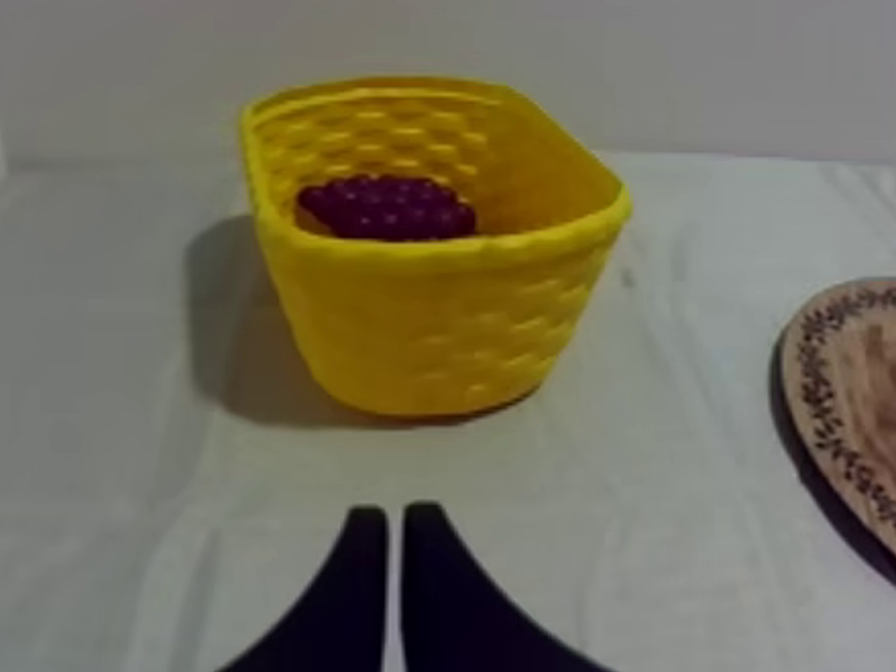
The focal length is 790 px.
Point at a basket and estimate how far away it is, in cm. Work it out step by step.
Pixel: (436, 312)
Endpoints: (267, 267), (628, 216)
Span in pixels = sqrt((628 - 267)^2 + (267 - 216)^2) = 365 px
True span: about 17.7 cm
Depth = focal length * true span / span in pixels = 790 * 17.7 / 365 = 38.3 cm
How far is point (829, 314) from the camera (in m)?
0.475
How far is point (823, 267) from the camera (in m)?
0.536
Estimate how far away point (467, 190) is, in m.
0.543
